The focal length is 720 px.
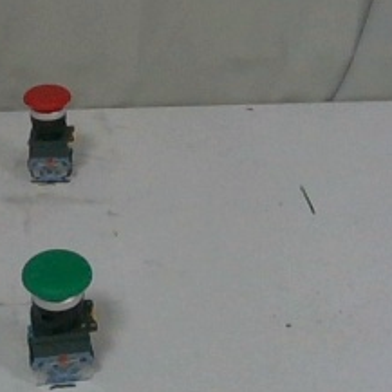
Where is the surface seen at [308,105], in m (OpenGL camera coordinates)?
(0.108, 0.090, -0.734)

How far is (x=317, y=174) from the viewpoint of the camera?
631 millimetres

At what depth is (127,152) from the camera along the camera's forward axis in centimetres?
63.9

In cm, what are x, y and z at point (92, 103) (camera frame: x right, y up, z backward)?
(-10.1, 9.1, -69.8)

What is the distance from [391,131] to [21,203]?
351mm

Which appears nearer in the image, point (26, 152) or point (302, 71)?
point (26, 152)

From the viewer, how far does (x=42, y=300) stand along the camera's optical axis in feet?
1.246

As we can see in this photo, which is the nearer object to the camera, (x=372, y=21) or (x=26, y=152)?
(x=26, y=152)

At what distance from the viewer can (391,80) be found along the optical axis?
0.728 m

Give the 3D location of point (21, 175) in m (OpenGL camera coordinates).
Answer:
(-0.149, 0.017, -0.599)

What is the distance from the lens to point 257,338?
0.469 meters

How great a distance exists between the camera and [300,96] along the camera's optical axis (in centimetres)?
72.9

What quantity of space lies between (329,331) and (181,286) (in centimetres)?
9.8

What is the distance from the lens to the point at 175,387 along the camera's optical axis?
1.411 feet

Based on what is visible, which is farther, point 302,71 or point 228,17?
point 302,71

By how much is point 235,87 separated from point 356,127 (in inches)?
4.60

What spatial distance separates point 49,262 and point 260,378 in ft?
0.473

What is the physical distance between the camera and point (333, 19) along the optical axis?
672 mm

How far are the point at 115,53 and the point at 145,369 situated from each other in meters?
0.326

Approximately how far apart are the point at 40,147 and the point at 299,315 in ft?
0.778

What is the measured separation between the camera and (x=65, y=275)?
0.389m
